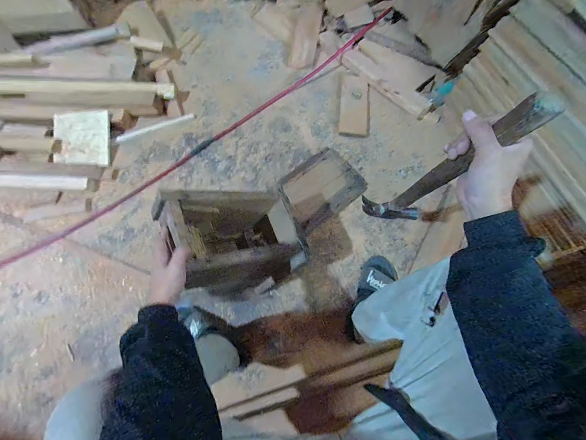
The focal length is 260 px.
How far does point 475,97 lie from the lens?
0.845 meters

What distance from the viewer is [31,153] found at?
930 millimetres

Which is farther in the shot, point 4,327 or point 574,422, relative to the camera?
point 4,327

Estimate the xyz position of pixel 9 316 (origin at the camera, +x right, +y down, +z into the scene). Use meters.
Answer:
(-0.818, 0.278, 0.765)

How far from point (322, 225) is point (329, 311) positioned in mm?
257

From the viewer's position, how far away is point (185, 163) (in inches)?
36.42

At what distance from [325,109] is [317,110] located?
3.2cm

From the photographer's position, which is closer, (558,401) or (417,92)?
(558,401)

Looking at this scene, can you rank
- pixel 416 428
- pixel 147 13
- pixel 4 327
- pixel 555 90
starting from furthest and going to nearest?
pixel 147 13
pixel 4 327
pixel 555 90
pixel 416 428

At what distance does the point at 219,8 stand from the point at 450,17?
1.020 metres

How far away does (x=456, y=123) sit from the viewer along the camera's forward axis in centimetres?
93.1

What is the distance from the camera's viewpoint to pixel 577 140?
0.641 metres

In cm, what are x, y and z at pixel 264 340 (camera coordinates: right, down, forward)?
(-7.8, 33.6, 73.7)

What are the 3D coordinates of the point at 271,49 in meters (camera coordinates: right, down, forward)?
(-0.092, -0.725, 1.129)

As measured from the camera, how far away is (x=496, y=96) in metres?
0.781

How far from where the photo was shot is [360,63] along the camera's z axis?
107.6 cm

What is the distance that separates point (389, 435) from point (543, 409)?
16.2cm

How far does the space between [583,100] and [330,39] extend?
0.867 meters

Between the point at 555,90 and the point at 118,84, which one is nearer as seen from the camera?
the point at 555,90

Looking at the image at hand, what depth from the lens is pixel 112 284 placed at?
79.4 centimetres

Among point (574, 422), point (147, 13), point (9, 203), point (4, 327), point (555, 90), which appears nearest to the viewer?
point (574, 422)

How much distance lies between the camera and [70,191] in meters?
0.889

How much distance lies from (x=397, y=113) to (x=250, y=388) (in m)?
1.012
